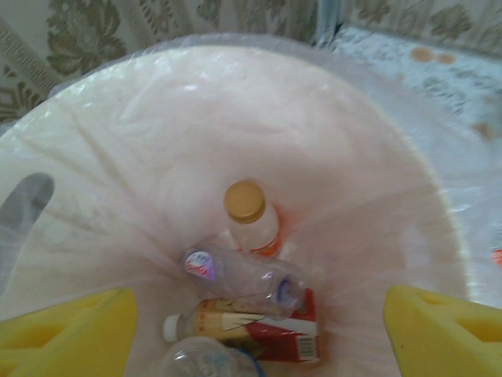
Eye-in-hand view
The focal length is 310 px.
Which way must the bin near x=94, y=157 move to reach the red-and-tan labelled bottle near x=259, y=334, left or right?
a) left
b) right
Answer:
b
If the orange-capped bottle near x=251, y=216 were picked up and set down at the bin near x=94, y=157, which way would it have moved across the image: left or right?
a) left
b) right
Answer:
a
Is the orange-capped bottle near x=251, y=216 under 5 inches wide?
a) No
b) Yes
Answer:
b
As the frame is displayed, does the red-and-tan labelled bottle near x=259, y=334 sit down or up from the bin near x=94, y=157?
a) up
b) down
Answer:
b
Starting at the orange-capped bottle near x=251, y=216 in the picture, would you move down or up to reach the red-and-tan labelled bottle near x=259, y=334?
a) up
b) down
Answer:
b
